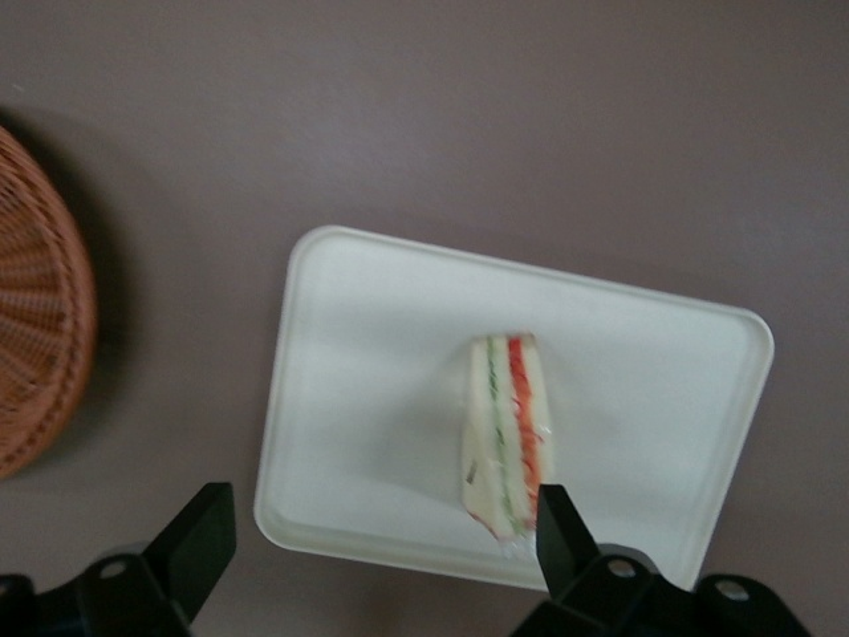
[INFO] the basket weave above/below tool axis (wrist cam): Up by 2.6 centimeters.
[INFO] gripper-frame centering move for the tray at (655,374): Right by 19.6 centimeters / down by 2.8 centimeters.
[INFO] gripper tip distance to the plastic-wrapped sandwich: 21.3 centimeters.
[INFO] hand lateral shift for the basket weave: Left by 26.7 centimeters.
